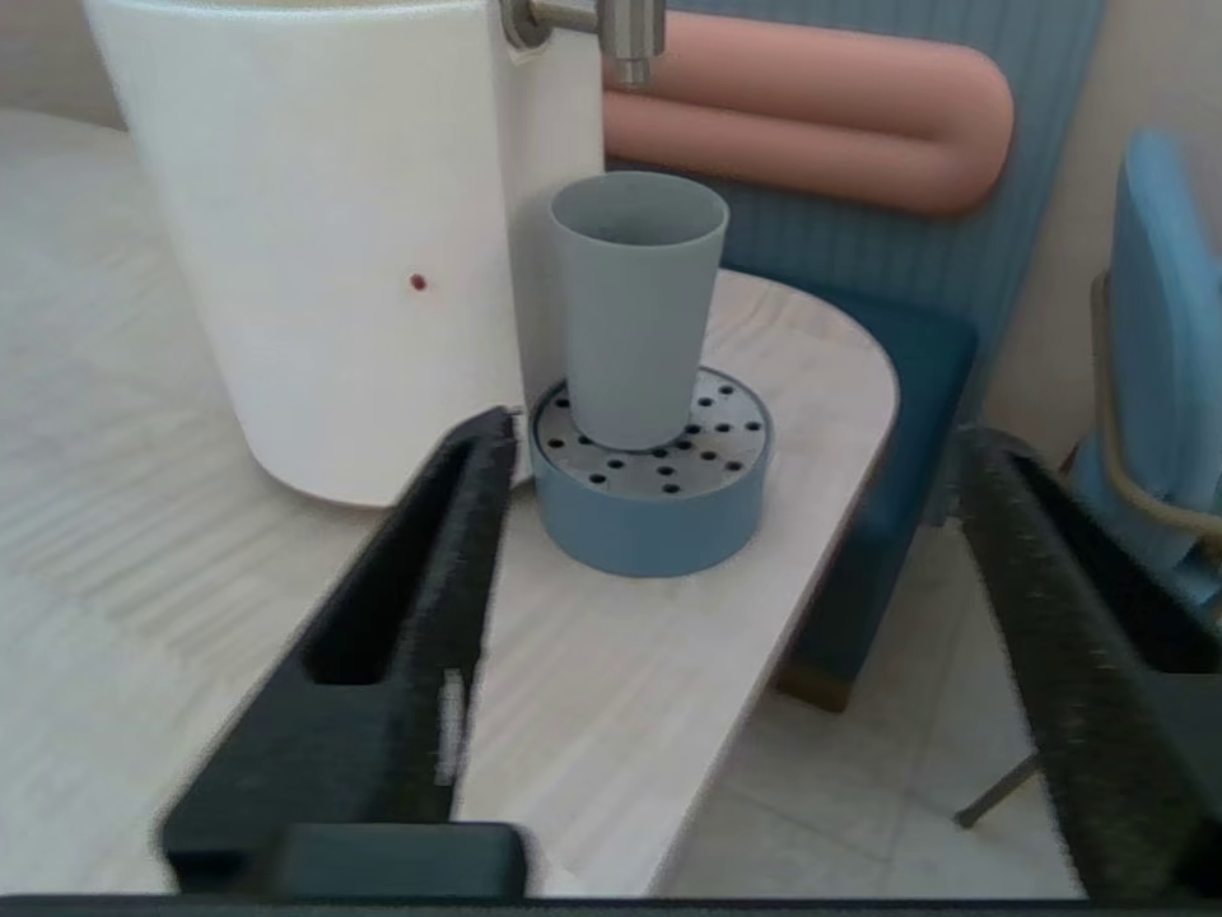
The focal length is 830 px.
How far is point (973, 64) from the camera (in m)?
1.061
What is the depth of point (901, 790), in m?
1.133
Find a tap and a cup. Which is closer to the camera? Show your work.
Tap: at (639, 49), depth ~ 31.1 cm
Cup: at (639, 220), depth ~ 39.1 cm
Comparison: 31.1 < 39.1
Answer: tap
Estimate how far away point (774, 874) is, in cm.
103.7
